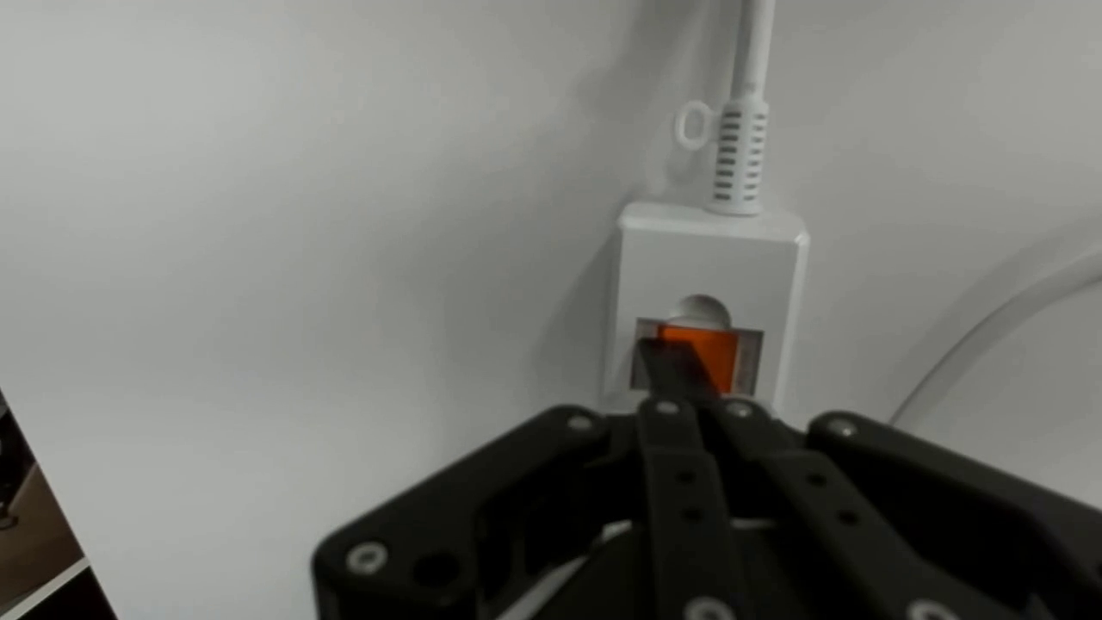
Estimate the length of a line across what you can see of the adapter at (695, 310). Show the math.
Actual span ≈ 4.7 cm
Edges: (611, 302), (796, 320)
Span in the image = √((796 - 611)² + (320 - 302)²) = 186 px
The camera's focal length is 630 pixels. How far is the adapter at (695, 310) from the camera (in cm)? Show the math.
Depth = focal length × actual span / span in the image = 630 × 4.7 / 186 = 15.9 cm
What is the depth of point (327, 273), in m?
0.230
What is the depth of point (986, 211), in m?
0.175
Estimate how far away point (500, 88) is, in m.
0.196
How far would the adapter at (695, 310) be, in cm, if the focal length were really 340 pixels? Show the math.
Depth = focal length × actual span / span in the image = 340 × 4.7 / 186 = 8.6 cm
